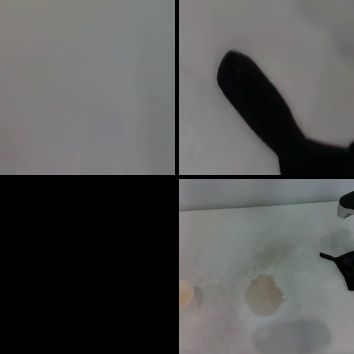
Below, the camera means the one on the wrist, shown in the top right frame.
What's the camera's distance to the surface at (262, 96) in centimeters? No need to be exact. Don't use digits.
Twenty-one centimetres
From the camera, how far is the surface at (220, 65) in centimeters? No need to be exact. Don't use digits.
Twenty-one centimetres
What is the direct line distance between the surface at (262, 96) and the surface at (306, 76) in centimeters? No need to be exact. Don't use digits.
Two centimetres
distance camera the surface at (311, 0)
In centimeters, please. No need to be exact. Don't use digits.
Twenty-two centimetres
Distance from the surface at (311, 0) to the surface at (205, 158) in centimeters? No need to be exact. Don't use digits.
Eight centimetres
